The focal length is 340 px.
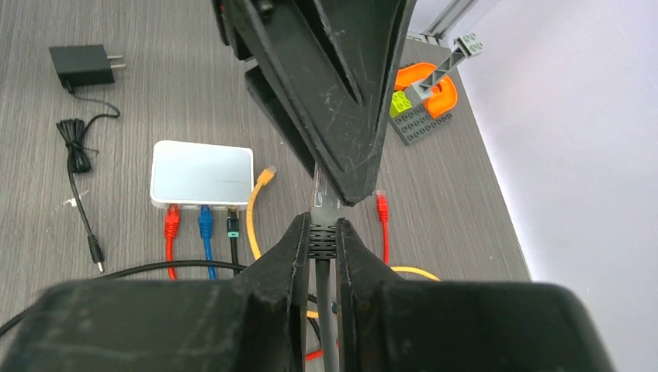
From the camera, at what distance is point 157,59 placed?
0.411 metres

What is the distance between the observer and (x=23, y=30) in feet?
1.183

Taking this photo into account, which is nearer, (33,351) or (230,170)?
(33,351)

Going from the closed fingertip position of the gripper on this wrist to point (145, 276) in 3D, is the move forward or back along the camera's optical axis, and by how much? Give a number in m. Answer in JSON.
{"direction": "forward", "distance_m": 0.171}

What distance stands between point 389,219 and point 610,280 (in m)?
0.313

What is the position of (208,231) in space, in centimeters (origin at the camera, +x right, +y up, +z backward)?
(-12.7, -4.6, -34.6)

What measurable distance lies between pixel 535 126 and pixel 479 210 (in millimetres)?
167

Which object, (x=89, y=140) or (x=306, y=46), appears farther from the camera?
(x=89, y=140)

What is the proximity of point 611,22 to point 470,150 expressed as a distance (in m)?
0.251

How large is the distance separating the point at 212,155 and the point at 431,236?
1.035ft

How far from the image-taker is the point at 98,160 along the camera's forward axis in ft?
1.123

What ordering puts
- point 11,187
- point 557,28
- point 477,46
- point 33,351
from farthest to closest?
point 557,28 → point 477,46 → point 11,187 → point 33,351

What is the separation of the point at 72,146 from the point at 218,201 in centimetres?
14.8

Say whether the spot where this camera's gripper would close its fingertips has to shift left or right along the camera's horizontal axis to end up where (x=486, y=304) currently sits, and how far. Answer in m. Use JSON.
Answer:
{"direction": "right", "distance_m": 0.019}

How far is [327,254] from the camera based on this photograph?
132mm

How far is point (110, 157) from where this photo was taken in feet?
1.141

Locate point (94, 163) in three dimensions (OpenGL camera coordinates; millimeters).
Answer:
(-242, 25, -340)

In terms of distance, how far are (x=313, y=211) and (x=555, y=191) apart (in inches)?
20.39

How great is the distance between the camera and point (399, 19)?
12.1cm

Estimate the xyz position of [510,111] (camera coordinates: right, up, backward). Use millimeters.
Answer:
(315, 132, -584)

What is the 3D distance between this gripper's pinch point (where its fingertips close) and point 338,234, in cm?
2.8

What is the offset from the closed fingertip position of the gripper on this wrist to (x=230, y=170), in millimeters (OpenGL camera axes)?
(-109, 36, -224)

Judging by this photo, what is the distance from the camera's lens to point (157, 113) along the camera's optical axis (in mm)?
386

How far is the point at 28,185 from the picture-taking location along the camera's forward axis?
31.0 cm

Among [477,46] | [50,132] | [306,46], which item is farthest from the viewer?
[477,46]

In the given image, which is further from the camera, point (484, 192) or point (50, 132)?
point (484, 192)

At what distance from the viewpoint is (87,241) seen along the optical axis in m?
0.313
